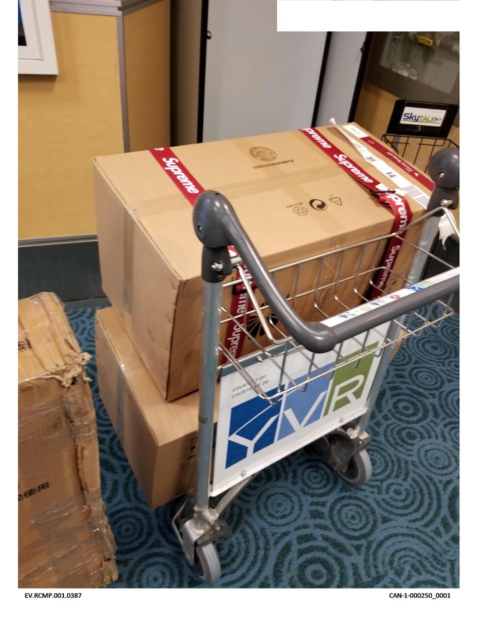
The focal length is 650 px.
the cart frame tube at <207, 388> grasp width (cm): 3.9
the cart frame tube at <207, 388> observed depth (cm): 174.0
